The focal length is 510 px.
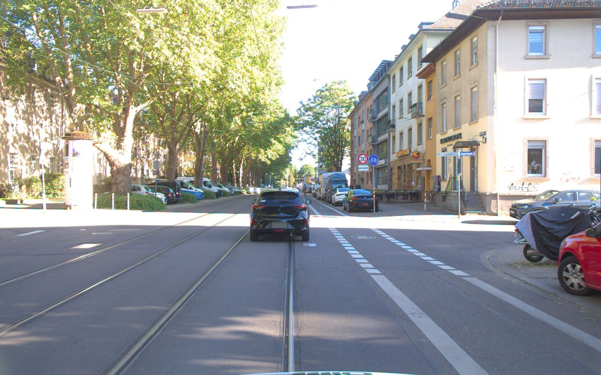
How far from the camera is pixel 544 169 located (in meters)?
26.0

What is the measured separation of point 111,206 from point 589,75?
1072 inches

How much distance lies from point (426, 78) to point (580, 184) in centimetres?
1746

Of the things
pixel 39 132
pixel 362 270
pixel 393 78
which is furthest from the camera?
pixel 393 78

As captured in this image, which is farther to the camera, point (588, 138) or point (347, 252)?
point (588, 138)

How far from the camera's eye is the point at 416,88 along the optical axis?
4396 cm

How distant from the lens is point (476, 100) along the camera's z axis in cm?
2778

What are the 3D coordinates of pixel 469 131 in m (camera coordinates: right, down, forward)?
(9.31, -2.89, 28.69)

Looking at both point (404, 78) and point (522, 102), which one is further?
point (404, 78)

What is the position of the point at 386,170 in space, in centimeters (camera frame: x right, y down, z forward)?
(927, -152, 5789)

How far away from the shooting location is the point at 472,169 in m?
28.4

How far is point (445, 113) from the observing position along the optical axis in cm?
3350

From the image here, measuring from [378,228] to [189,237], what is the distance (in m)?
7.13

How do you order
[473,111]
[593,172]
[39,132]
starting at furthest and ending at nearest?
1. [39,132]
2. [473,111]
3. [593,172]

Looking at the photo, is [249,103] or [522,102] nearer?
[522,102]

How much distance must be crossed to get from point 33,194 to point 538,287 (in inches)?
1523

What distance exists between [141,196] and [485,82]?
2178 centimetres

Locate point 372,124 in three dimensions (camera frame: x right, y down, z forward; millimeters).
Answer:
(8803, -7476, 65940)

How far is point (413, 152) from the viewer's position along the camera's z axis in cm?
4130

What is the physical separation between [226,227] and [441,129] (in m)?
19.8

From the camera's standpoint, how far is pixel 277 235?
13454 mm

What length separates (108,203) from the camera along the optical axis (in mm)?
30520

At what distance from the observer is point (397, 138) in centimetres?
5208
